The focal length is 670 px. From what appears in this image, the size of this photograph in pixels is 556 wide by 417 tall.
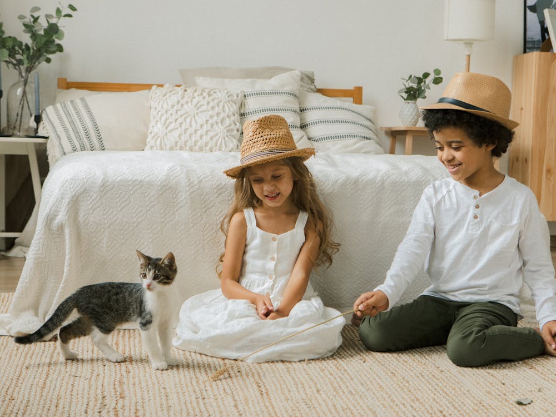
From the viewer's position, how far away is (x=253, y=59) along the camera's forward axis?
373 centimetres

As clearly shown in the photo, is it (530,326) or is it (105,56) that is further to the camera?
(105,56)

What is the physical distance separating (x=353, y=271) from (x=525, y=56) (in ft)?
7.70

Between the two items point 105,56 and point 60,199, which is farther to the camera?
point 105,56

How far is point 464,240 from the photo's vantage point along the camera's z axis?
5.69 feet

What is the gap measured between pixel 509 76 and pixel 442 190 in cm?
253

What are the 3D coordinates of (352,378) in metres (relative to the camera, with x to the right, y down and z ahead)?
(0.17, 0.38, 1.48)

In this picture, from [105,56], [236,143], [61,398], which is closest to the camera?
[61,398]

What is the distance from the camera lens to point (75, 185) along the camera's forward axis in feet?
6.08

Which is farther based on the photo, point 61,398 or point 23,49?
point 23,49

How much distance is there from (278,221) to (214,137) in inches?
39.3

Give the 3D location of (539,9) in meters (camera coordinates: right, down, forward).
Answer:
(1.55, -1.18, 3.96)

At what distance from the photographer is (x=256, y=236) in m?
1.83

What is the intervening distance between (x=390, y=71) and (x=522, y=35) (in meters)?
0.85

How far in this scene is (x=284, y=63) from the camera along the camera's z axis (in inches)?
148

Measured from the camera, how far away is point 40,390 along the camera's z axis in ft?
4.52

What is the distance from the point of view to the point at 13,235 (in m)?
3.11

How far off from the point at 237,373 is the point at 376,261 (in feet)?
2.23

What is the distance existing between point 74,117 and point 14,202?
77 centimetres

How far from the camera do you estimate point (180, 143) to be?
2.75 meters

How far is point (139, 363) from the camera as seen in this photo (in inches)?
61.6

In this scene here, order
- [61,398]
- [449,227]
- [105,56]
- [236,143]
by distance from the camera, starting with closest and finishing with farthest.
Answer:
[61,398]
[449,227]
[236,143]
[105,56]

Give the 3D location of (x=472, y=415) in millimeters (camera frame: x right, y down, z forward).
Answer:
(373, 397, 1277)
